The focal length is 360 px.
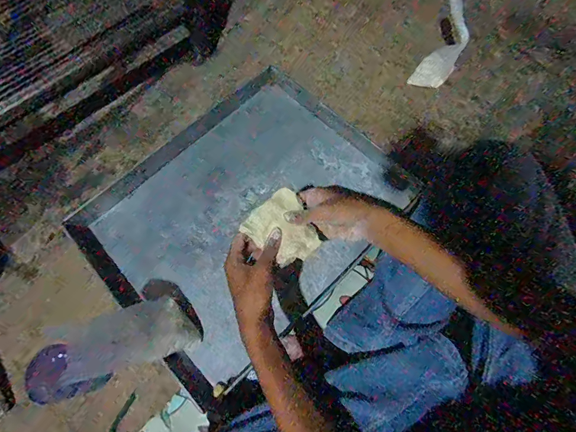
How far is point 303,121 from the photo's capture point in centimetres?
72.0

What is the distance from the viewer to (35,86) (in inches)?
26.11

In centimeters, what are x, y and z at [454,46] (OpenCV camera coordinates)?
(32.2, -32.7, 69.5)

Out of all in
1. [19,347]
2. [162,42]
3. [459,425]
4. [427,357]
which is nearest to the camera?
[459,425]

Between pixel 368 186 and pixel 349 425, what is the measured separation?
15.88 inches

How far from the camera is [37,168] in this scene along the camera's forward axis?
68.1cm

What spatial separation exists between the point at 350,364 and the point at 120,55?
0.699 m

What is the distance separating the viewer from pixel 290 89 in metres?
0.740

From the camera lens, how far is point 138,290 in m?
0.617

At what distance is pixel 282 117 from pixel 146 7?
0.334 meters

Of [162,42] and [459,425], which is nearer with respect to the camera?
[459,425]

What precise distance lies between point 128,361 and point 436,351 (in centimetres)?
46.1

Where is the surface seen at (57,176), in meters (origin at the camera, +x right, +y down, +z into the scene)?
(-0.446, -0.076, 0.693)

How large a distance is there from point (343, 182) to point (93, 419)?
565mm

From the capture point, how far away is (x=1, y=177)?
65.2 cm

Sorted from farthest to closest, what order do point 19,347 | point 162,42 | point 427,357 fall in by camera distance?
point 162,42 > point 19,347 > point 427,357

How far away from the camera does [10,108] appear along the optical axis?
2.135 ft

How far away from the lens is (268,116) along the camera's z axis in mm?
735

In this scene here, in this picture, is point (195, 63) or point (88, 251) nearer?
point (88, 251)

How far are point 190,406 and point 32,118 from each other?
589 millimetres

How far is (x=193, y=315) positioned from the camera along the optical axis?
1.961ft

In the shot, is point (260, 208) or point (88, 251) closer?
point (260, 208)

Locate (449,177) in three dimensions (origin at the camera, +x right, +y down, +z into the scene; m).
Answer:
(0.277, -0.066, 0.619)
